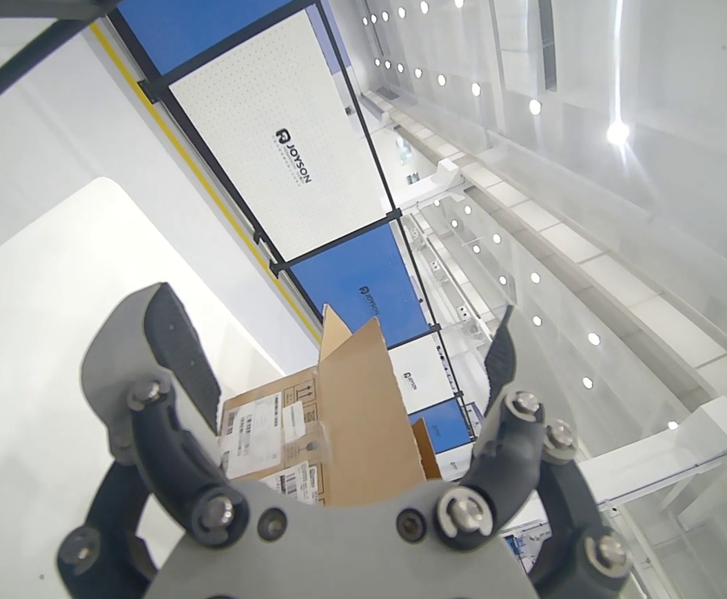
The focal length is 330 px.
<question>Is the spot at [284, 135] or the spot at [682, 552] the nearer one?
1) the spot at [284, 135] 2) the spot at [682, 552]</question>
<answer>1)</answer>
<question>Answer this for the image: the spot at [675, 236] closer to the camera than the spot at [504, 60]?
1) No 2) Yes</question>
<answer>2)</answer>
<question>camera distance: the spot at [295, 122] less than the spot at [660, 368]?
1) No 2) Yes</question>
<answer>2)</answer>
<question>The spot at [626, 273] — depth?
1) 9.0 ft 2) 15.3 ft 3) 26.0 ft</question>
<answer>3)</answer>
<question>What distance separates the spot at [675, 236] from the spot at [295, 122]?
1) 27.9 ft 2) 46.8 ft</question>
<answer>1)</answer>
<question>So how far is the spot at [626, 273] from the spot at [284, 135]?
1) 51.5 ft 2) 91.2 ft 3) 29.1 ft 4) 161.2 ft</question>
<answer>3)</answer>
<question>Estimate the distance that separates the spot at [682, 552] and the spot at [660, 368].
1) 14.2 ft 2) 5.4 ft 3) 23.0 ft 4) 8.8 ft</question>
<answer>1)</answer>
